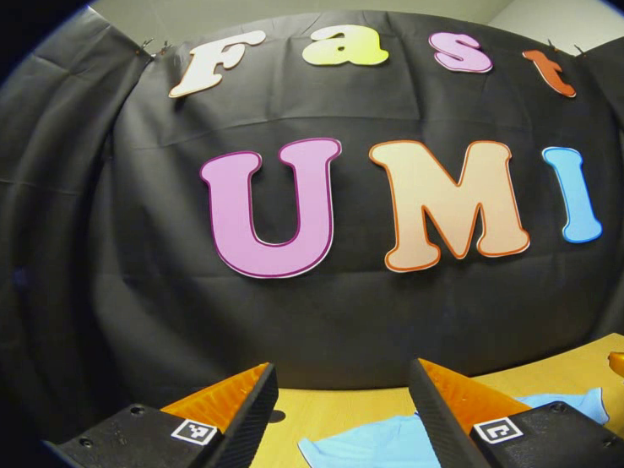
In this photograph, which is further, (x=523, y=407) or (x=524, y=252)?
(x=524, y=252)

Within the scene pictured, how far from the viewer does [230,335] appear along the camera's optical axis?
530mm

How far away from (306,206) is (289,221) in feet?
0.156

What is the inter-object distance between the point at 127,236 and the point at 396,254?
64.7cm

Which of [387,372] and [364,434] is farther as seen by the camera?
[387,372]

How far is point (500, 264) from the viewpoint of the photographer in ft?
1.459

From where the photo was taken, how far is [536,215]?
0.440 metres

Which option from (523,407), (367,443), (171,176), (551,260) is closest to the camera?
(523,407)

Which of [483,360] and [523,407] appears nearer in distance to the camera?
[523,407]

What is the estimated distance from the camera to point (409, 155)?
0.508m

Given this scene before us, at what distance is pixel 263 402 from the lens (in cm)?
10.6

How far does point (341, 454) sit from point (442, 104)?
2.745 feet

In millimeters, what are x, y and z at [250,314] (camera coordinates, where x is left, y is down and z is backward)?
(130, 185, -522)

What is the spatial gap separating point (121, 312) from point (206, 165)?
483 mm

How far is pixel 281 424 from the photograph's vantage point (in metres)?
0.394

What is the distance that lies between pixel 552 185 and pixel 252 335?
794mm

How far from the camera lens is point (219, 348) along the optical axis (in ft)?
1.755

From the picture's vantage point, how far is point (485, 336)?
441 mm

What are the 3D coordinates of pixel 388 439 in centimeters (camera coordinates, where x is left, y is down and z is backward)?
(-11.4, 38.6, -30.8)

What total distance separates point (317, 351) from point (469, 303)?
1.090 ft

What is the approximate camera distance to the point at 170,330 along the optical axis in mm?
546

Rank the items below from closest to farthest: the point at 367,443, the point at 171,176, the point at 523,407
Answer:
the point at 523,407 → the point at 367,443 → the point at 171,176

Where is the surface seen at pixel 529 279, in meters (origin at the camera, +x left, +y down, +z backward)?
(-0.448, 0.101, -0.421)
